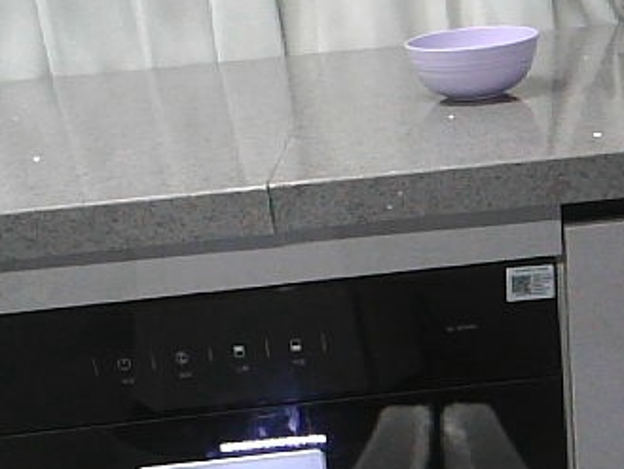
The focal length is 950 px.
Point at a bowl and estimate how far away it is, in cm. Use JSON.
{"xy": [471, 61], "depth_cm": 89.6}
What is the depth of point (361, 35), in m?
1.343
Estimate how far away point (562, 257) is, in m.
0.787
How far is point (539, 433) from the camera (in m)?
0.840
